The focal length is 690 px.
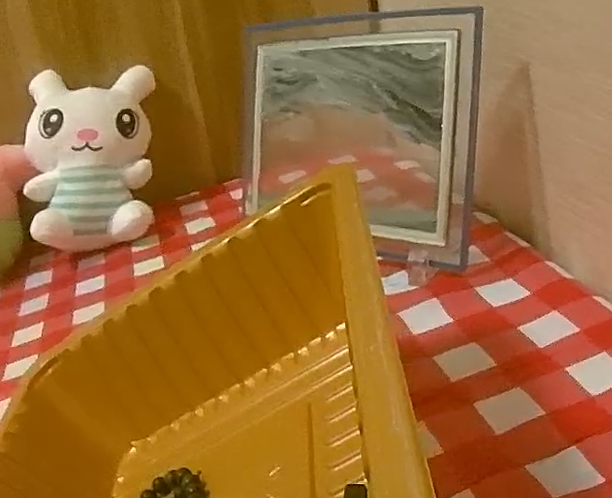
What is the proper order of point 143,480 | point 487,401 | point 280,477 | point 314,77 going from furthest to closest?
1. point 314,77
2. point 487,401
3. point 143,480
4. point 280,477

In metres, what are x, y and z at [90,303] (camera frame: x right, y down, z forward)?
(-0.177, 0.041, 0.553)

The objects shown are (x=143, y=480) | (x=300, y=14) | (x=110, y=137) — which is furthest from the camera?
(x=300, y=14)

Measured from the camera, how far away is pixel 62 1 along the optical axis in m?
0.648

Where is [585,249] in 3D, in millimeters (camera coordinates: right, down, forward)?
(177, -3, 421)

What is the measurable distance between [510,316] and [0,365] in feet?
1.208

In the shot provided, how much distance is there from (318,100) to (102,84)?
0.287 meters

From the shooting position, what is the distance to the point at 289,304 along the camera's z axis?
30.1 cm

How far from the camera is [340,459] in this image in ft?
0.748

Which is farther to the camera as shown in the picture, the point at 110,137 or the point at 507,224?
the point at 110,137

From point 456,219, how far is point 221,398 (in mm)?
206

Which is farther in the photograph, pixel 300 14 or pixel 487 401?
pixel 300 14

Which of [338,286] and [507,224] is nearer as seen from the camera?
[338,286]

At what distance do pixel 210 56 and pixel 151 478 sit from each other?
1.688 ft

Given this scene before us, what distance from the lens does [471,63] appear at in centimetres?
42.0

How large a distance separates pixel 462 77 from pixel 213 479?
29.0 centimetres

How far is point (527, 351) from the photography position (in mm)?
365

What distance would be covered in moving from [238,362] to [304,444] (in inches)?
2.84

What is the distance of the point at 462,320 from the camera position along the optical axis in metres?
0.407

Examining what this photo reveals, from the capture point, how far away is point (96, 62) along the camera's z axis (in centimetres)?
67.8

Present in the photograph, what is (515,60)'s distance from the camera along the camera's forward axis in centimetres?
45.6

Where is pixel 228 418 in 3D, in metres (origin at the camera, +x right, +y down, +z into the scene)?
(-0.035, 0.073, 0.297)

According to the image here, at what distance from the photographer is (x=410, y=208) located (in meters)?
0.469
